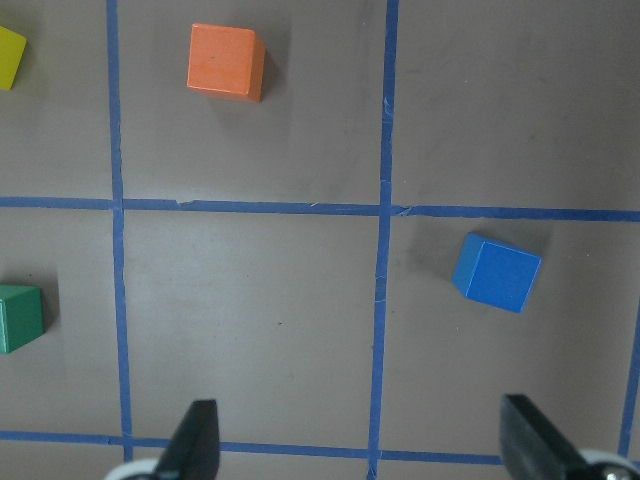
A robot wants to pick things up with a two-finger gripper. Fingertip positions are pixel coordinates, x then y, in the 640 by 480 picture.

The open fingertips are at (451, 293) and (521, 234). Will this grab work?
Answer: Yes

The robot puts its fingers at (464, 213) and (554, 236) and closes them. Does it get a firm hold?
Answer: No

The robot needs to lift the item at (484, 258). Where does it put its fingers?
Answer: [[442, 285], [541, 255]]

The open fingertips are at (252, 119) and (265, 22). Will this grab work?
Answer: Yes

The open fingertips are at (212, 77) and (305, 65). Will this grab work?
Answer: No

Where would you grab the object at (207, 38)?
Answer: [[227, 116], [230, 18]]

